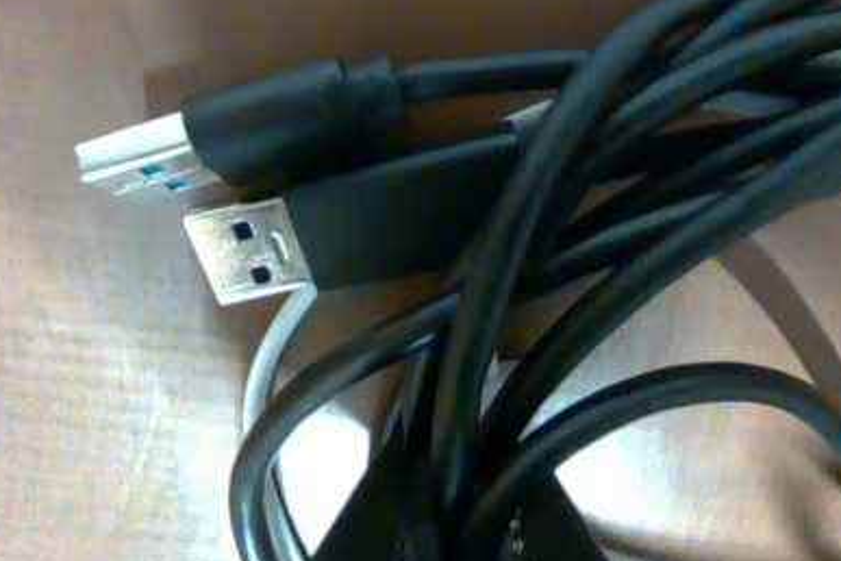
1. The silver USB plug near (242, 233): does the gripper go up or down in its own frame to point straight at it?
Up.
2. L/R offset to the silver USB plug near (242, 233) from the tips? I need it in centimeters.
Left by 2.6cm.
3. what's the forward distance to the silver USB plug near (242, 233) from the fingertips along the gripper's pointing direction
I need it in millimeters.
8mm.
